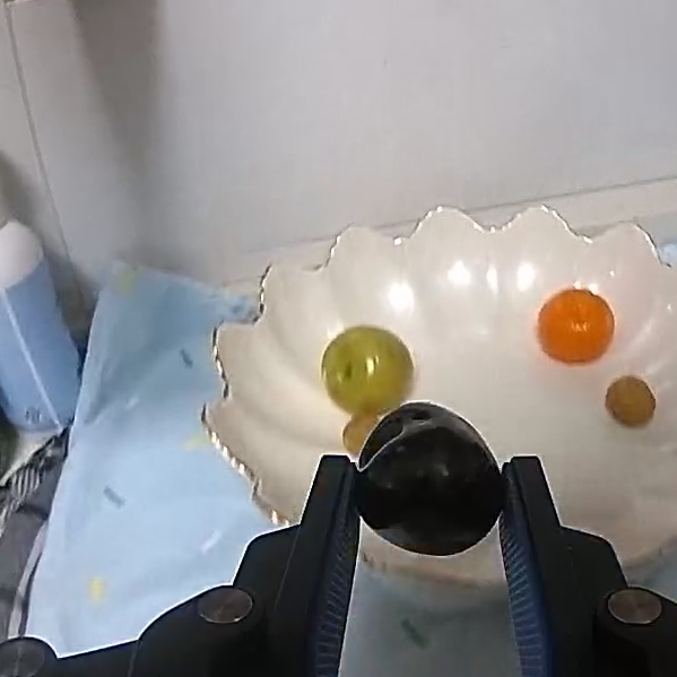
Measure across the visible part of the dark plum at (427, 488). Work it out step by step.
True size ≈ 2.5 cm
Edge pixels: (399, 547), (463, 418)
Size in pixels = √((463 - 399)² + (547 - 418)²) = 144 px
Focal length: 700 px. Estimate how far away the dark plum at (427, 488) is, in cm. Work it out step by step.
Depth = focal length × true size / size in pixels = 700 × 2.5 / 144 = 12.2 cm
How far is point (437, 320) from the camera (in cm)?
43.0
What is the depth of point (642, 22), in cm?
43.1
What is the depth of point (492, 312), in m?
0.43
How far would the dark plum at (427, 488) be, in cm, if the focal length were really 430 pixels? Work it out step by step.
Depth = focal length × true size / size in pixels = 430 × 2.5 / 144 = 7.5 cm
